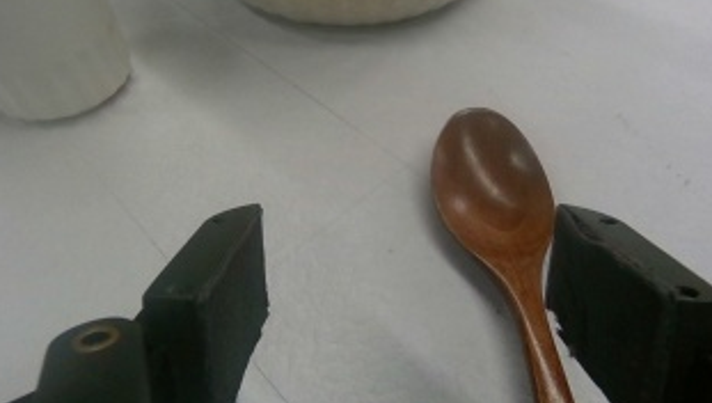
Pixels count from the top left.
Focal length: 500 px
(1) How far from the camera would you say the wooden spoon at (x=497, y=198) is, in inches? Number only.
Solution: 6.6
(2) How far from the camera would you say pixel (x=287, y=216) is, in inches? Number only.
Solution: 7.3
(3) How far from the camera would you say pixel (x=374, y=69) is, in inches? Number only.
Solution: 9.4
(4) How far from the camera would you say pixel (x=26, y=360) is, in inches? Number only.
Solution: 6.0
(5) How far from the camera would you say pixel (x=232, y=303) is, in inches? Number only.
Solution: 3.1
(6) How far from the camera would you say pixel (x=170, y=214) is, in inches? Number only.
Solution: 7.3
